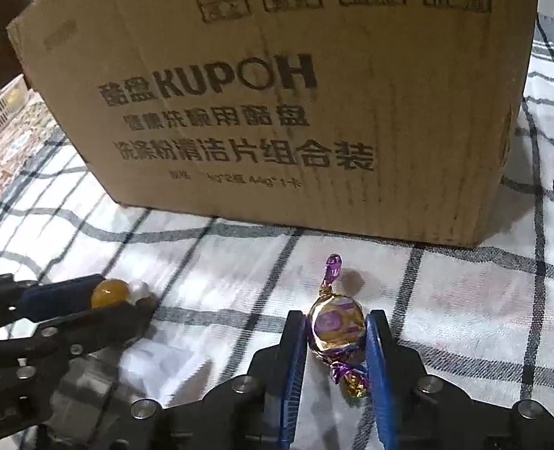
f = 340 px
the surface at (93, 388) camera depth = 14.4 centimetres.
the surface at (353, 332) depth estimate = 11.2 centimetres.
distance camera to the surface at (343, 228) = 15.4 centimetres.
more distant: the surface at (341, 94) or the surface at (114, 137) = The surface at (114, 137).
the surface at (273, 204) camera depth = 15.9 centimetres.
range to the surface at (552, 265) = 11.7 centimetres.
